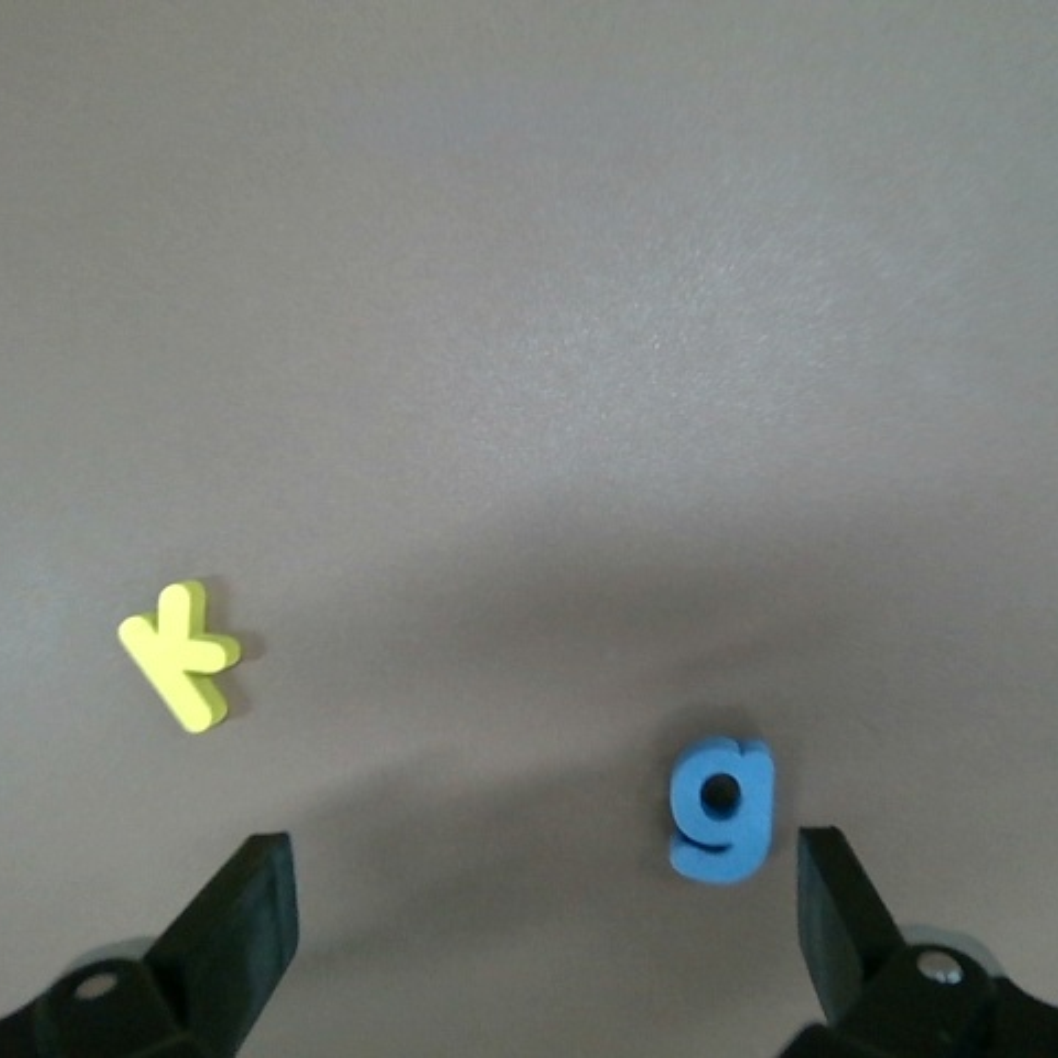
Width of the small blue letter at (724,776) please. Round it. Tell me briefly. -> About 2 centimetres.
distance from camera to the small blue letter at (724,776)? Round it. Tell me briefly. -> It's about 20 centimetres away.
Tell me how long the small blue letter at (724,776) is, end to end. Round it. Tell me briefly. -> It comes to about 3 centimetres.
